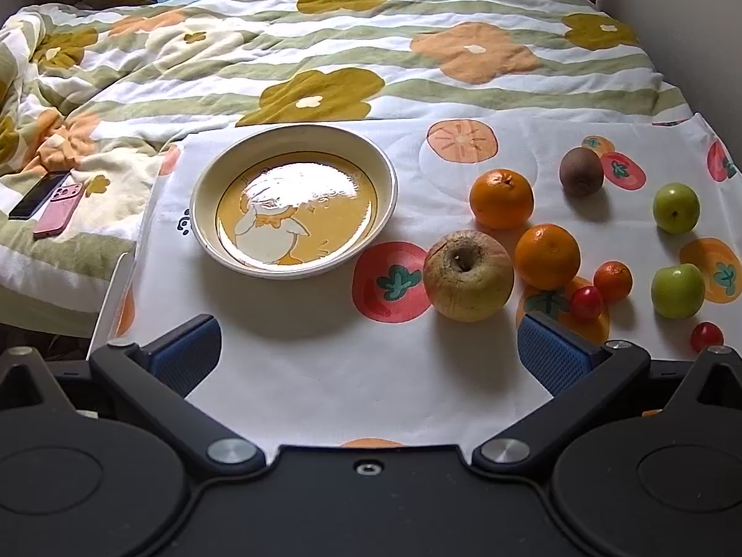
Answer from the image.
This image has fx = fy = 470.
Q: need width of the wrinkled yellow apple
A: I'd estimate 7.1 centimeters.
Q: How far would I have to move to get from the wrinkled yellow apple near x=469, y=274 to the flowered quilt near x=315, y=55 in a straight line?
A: Roughly 81.1 centimeters.
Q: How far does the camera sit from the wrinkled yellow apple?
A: That's 34.4 centimeters.
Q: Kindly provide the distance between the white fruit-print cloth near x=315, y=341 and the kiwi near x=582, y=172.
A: Best guess: 31.4 centimeters.
